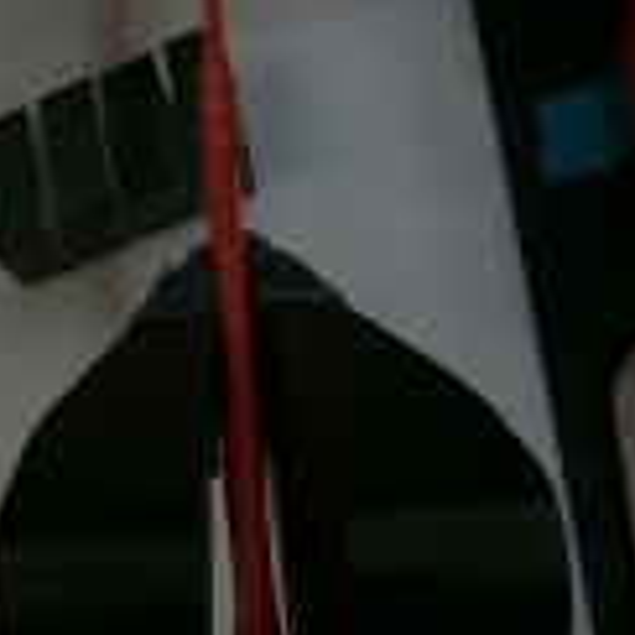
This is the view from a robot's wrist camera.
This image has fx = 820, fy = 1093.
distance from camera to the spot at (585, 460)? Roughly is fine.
29 cm from the camera.
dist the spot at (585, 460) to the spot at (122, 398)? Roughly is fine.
Just about 23 cm.
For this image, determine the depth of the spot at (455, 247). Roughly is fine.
Close to 30 cm.
